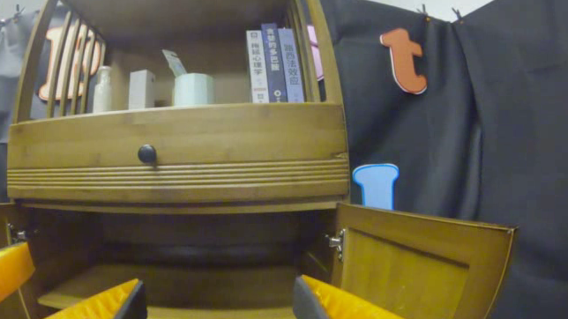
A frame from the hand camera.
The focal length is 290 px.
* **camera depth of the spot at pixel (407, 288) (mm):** 237
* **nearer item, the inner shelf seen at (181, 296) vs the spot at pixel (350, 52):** inner shelf seen at (181, 296)
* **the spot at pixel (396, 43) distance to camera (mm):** 900
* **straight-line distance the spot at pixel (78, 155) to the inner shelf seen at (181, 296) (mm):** 339
